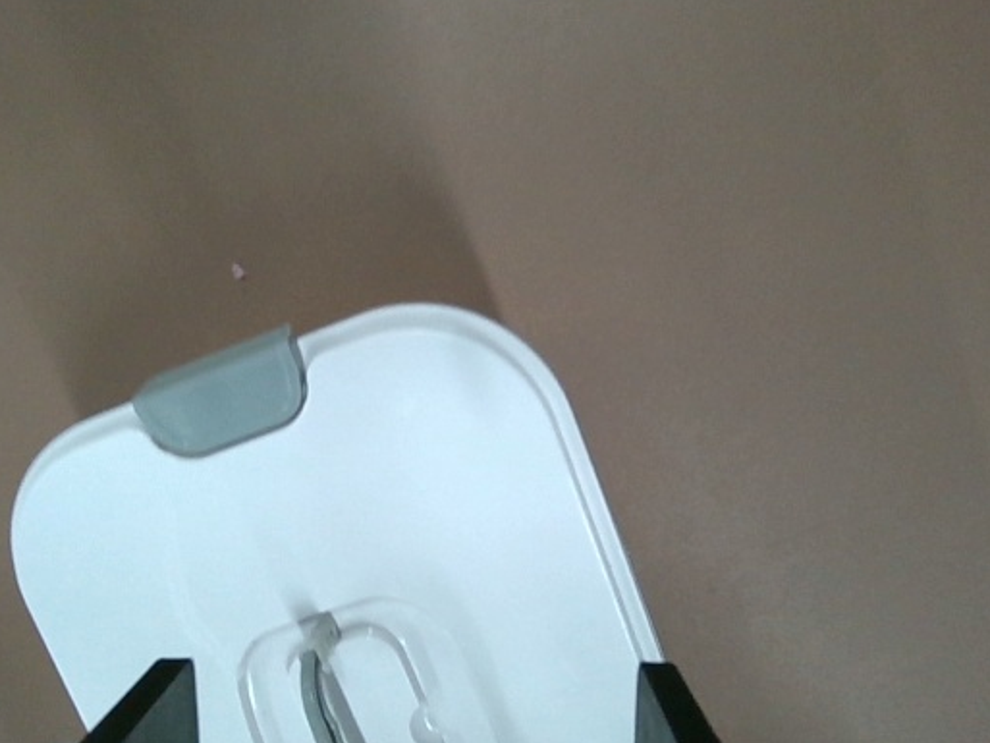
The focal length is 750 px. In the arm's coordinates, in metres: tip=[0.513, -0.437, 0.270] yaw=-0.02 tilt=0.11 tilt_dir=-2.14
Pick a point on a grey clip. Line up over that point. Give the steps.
Grey clip: pixel (240, 392)
Spot straight below the gripper: (454, 524)
Error right in the picture: about -0.076 m
Error up in the picture: about 0.052 m
Picture right, in the arm's axes = (cos(yaw), sin(yaw)) = (cos(-0.02), sin(-0.02)) = (1.000, -0.020)
Picture up, in the arm's axes = (-sin(yaw), cos(yaw)) = (0.020, 1.000)
Move = error right * picture right + error up * picture up = -0.076 * (1.000, -0.020) + 0.052 * (0.020, 1.000) = (-0.075, 0.054) m
New position = tip + move = (0.513, -0.437) + (-0.075, 0.054) = (0.438, -0.383) m
Distance to move = sqrt((-0.075)^2 + 0.054^2) = 0.092 m
Lined up before moving (within 0.02 m)? 0.092 >= 0.02, so no
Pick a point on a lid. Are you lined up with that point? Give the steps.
Lid: pixel (383, 564)
Spot straight below the gripper: (454, 524)
Error right in the picture: about -0.028 m
Error up in the picture: about -0.017 m
Picture right, in the arm's axes = (cos(yaw), sin(yaw)) = (cos(-0.02), sin(-0.02)) = (1.000, -0.020)
Picture up, in the arm's axes = (-sin(yaw), cos(yaw)) = (0.020, 1.000)
Move = error right * picture right + error up * picture up = -0.028 * (1.000, -0.020) + (-0.017) * (0.020, 1.000) = (-0.028, -0.016) m
New position = tip + move = (0.513, -0.437) + (-0.028, -0.016) = (0.485, -0.453) m
Distance to move = sqrt((-0.028)^2 + (-0.016)^2) = 0.032 m
Lined up (within 0.02 m)? 0.032 >= 0.02, so no
